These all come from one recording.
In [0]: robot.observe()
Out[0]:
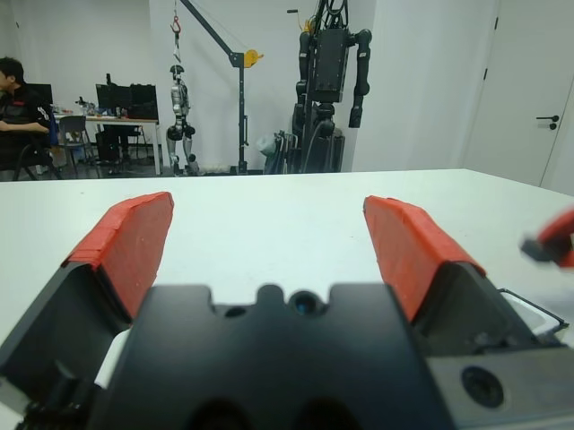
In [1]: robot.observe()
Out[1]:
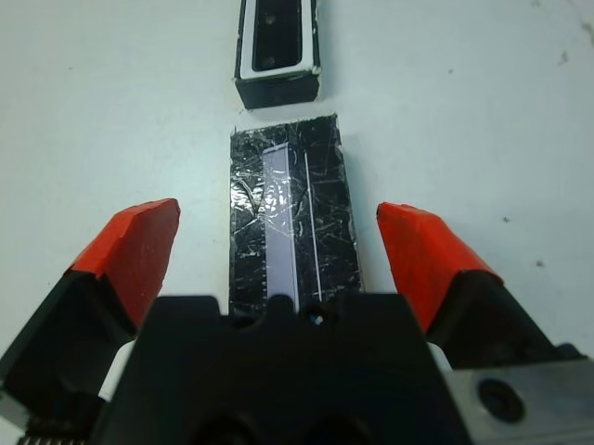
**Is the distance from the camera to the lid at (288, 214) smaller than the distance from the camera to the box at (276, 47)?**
yes

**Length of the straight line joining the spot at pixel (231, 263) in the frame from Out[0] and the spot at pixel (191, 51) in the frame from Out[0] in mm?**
3324 mm

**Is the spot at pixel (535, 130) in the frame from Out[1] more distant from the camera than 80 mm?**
yes

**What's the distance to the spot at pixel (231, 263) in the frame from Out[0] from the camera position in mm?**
Approximately 296 mm.

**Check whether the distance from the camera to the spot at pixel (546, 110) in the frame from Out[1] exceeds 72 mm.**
yes

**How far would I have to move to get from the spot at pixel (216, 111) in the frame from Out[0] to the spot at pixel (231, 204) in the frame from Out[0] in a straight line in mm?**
Roughly 3044 mm.

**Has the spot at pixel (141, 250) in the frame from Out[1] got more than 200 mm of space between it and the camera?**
no

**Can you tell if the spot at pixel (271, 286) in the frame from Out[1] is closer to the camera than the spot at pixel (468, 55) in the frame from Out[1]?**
yes

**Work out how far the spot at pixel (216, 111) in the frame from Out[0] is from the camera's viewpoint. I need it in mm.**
3167 mm or so.

